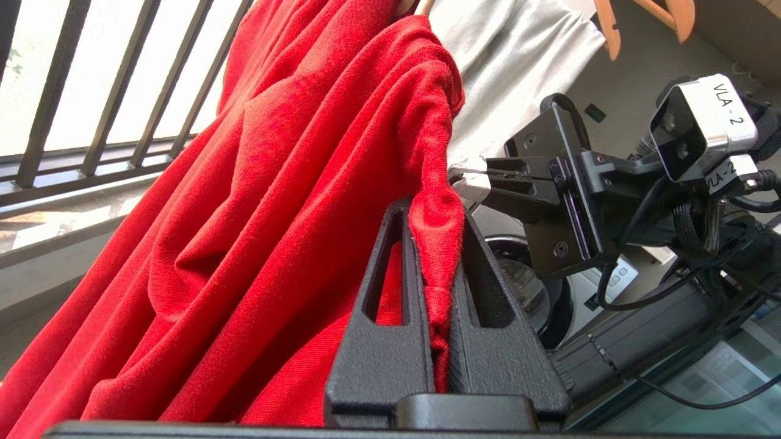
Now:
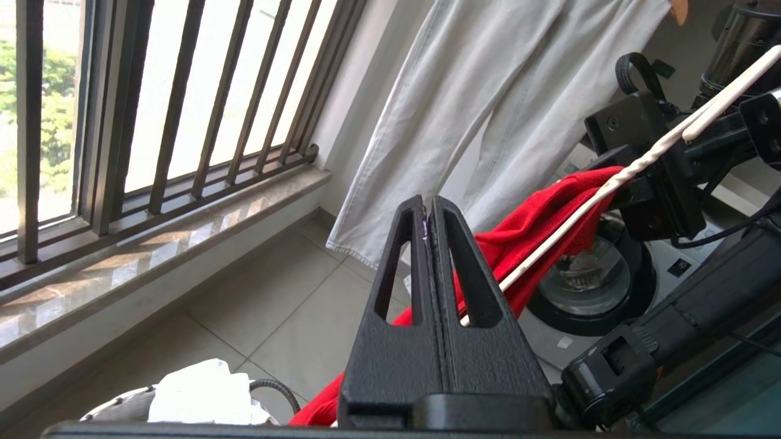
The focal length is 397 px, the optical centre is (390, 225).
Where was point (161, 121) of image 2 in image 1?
[43, 78]
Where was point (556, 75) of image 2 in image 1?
[492, 93]
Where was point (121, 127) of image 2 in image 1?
out of view
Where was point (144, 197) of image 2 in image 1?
[12, 167]
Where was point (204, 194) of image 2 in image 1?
[98, 172]
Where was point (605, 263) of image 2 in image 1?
[528, 292]
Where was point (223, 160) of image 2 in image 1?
[126, 140]
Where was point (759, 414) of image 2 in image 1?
out of view
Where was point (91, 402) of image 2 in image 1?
out of view
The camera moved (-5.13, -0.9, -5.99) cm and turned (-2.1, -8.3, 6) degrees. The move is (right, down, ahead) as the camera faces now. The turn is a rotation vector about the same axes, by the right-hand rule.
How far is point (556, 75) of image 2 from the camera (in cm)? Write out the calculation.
In image 1: (492, 93)
Lens distortion: small
With the camera's turn undone = (492, 93) rotated by (2.1, 8.3, -6) degrees = (542, 56)
Parallax in y = 56 - 75 = -19 px
Pixels from centre = 56 - 225 = -169 px
Depth = (focal length * move down - pixels from centre * move ahead) / parallax = (397 * (-0.9) - (-169) * (-5.99)) / (-19) = (-357.3 - 1012.31) / (-19) = -1369.61 / (-19) = 72.1 cm
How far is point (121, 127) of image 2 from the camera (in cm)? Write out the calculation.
In image 1: out of view, so can't triangulate
Depth by eye ~ 72.5 cm
